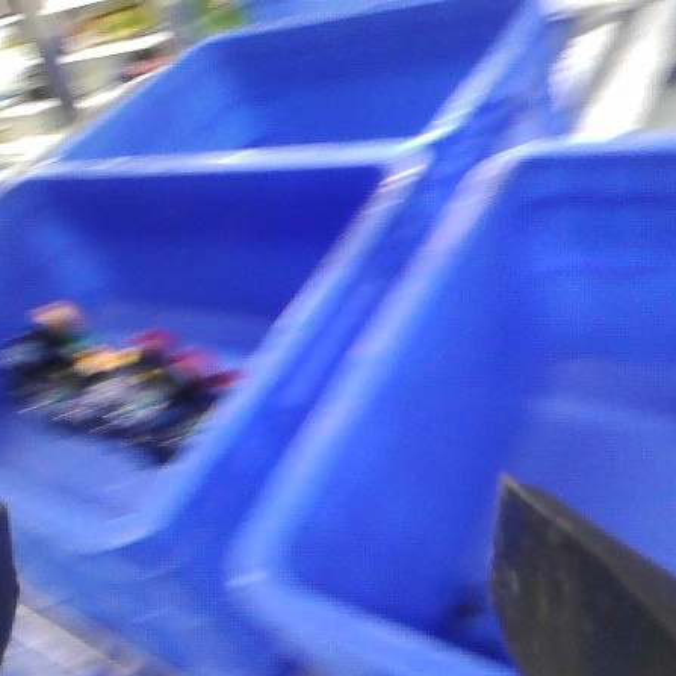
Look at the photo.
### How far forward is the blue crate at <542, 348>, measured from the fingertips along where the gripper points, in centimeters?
35.2 cm

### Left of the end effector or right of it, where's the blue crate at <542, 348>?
right

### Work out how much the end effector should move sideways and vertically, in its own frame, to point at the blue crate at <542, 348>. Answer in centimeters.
right 18.9 cm / down 9.9 cm

